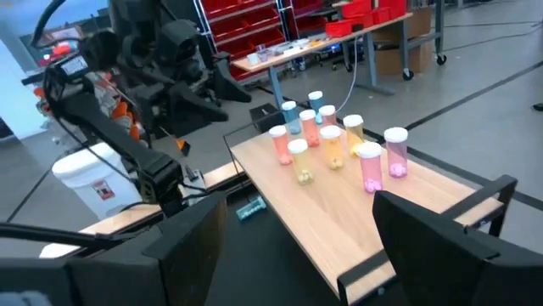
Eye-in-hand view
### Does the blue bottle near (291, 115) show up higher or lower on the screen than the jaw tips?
higher

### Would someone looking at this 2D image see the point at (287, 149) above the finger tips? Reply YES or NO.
YES

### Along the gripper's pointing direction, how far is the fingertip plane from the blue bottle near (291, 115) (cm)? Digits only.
41.9

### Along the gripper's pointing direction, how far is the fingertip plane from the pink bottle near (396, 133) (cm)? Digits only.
22.4

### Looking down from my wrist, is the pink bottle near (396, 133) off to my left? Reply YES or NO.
NO

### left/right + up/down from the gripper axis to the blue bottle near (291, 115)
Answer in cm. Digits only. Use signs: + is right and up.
[2.4, -5.8]

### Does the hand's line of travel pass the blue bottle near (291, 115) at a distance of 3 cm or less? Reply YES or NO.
NO

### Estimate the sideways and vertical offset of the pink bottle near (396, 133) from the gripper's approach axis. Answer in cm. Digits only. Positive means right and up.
[13.9, -3.7]

